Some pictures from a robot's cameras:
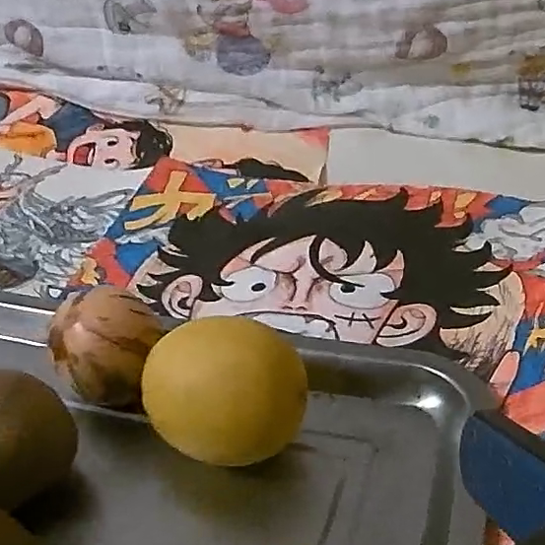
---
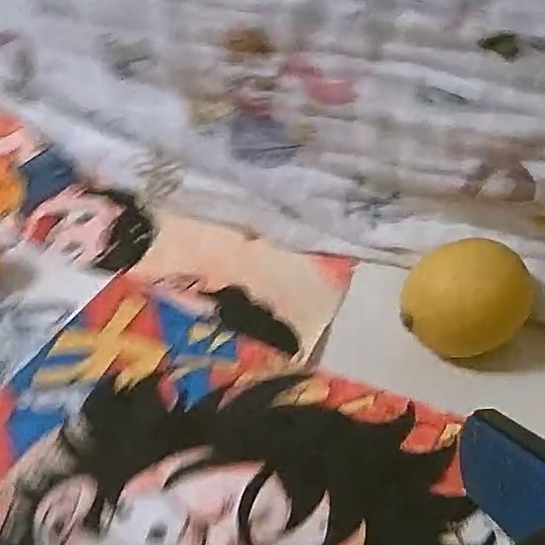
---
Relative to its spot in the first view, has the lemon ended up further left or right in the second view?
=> Right
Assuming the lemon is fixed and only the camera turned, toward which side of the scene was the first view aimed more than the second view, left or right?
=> Right
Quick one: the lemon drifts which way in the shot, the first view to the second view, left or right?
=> Right
